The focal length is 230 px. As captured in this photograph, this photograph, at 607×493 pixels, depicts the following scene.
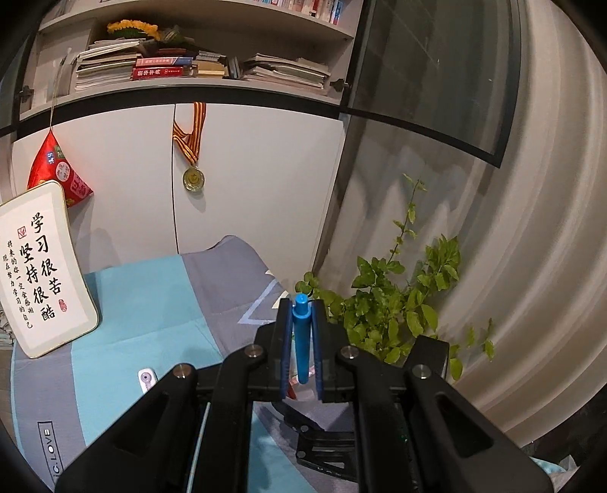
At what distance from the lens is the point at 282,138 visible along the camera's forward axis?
61.1 cm

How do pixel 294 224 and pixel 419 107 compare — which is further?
pixel 294 224

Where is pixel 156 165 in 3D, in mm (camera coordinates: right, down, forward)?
(-368, -203, 465)

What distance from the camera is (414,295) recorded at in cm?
57.1

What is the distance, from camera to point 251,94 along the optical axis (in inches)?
20.18

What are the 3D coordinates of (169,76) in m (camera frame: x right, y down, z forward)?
(-0.324, -0.410, 0.373)

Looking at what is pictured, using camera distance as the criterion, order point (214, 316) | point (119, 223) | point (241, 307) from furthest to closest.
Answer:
point (119, 223) → point (241, 307) → point (214, 316)

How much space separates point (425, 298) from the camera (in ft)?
1.999

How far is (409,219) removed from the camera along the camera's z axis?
458mm

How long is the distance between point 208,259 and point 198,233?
0.719ft

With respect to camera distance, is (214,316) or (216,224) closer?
(214,316)

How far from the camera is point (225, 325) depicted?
33.4 cm

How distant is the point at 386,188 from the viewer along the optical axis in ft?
2.349

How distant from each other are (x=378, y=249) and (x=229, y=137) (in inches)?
23.24

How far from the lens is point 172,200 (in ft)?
1.767

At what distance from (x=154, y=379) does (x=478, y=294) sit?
0.760 m

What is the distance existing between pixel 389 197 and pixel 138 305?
719mm
